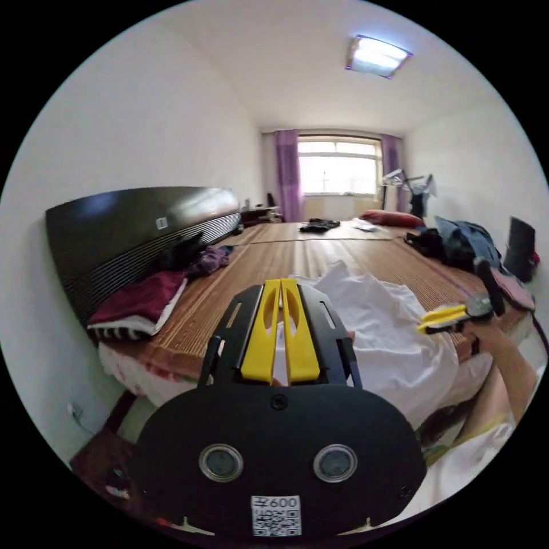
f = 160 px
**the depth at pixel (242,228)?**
I'd estimate 247.4 cm.

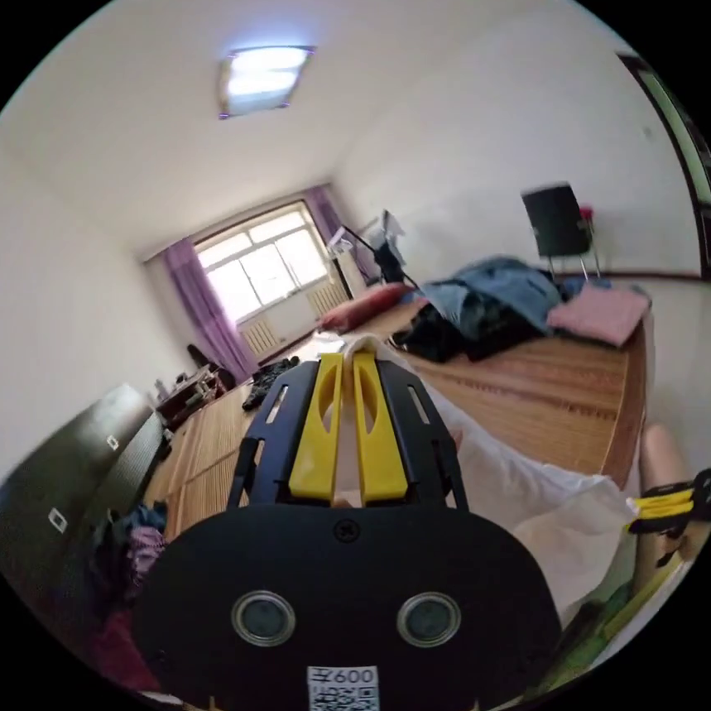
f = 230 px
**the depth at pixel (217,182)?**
I'd estimate 278.1 cm.

